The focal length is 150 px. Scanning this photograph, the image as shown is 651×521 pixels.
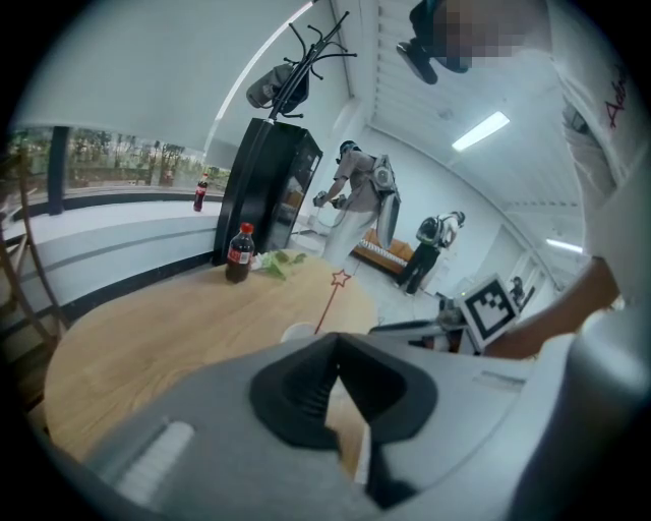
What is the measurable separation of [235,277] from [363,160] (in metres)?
1.200

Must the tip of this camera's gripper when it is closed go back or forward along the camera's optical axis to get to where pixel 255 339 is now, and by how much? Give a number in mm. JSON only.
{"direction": "forward", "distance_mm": 146}

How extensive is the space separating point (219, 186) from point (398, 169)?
3.024 meters

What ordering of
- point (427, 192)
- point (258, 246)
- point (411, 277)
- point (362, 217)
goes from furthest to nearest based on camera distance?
point (427, 192) > point (411, 277) > point (362, 217) > point (258, 246)

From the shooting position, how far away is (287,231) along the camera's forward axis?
1086mm

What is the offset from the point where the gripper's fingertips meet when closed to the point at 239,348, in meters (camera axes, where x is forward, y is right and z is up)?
(0.113, -0.170, -0.111)

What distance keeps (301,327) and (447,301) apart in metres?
0.216

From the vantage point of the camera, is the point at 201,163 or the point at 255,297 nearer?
the point at 255,297

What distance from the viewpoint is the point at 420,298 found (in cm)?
244.5

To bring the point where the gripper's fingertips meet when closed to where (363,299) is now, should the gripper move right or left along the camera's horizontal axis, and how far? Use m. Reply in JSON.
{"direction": "right", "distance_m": 0.127}

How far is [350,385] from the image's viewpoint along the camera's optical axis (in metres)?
0.077

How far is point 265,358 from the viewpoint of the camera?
0.068 m

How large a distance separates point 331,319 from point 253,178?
70.0cm

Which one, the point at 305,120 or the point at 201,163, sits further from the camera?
the point at 305,120

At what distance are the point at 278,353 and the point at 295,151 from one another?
0.888m

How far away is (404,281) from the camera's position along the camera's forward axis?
2.367m

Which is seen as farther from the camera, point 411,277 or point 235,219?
point 411,277

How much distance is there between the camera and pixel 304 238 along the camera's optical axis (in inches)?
73.54

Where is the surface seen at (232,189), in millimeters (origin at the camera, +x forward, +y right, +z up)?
(727, -550, 371)

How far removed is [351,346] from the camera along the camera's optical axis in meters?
0.088

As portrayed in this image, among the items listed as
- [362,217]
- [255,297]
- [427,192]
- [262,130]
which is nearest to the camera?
[255,297]

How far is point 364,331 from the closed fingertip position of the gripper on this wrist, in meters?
0.369

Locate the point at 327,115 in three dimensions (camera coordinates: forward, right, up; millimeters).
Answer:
(1574, -50, 1842)

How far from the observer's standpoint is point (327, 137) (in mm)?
1947

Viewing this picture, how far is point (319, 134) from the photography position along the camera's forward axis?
1.732m

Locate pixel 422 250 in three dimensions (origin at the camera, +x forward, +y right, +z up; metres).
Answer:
(2.147, 1.417, 0.080)

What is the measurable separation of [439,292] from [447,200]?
2.108 meters
